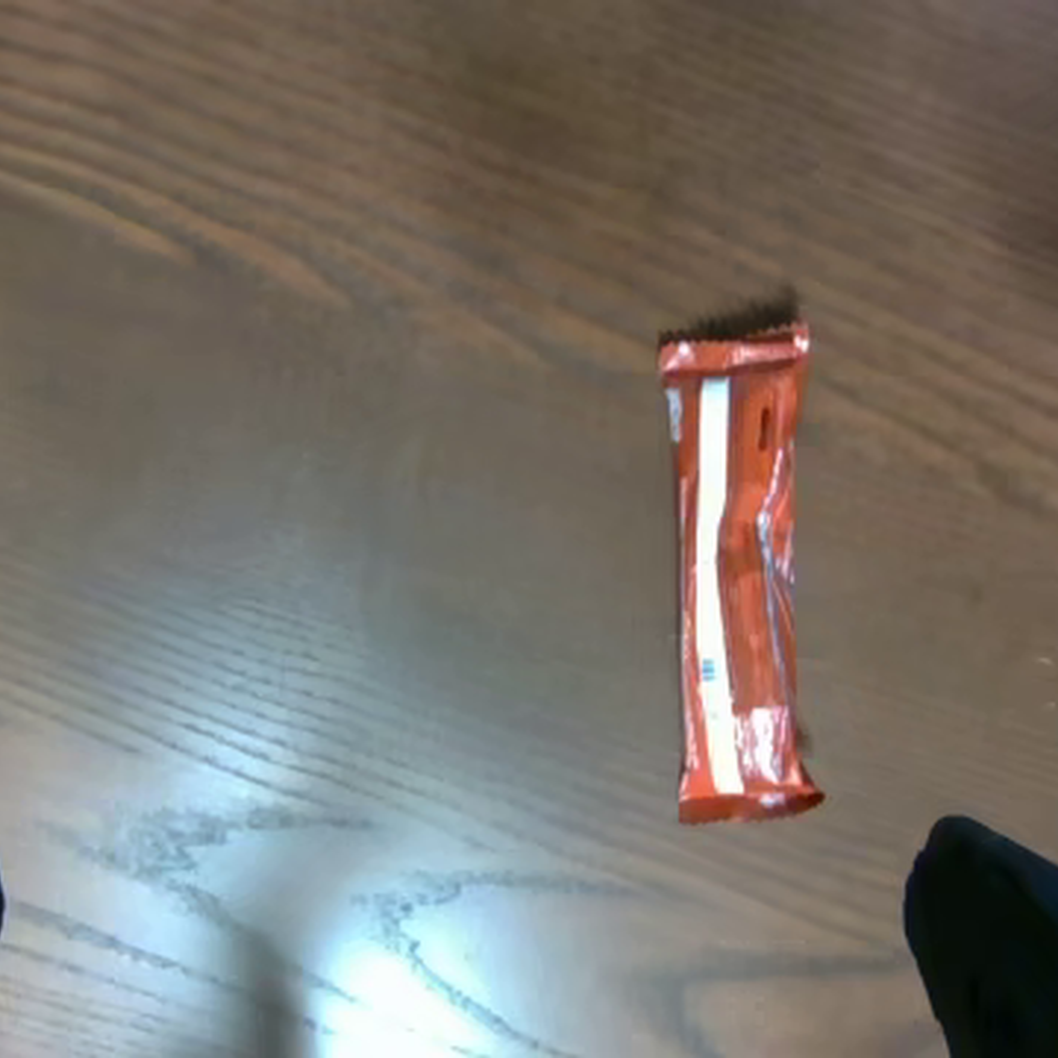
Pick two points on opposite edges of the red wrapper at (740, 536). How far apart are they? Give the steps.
Actual span ≈ 17.8 cm
Edges: (732, 342), (754, 818)
Span in pixels = √((754 − 732)² + (818 − 342)²) = 477 px
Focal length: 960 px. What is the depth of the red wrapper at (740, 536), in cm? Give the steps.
Distance = focal length × actual span ÷ span in pixels = 960 × 17.8 ÷ 477 = 35.8 cm
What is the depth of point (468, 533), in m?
0.356
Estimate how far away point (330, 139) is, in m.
0.343
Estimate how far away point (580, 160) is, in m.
0.346
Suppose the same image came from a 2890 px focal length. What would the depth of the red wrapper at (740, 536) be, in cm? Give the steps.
Distance = focal length × actual span ÷ span in pixels = 2890 × 17.8 ÷ 477 = 107.8 cm
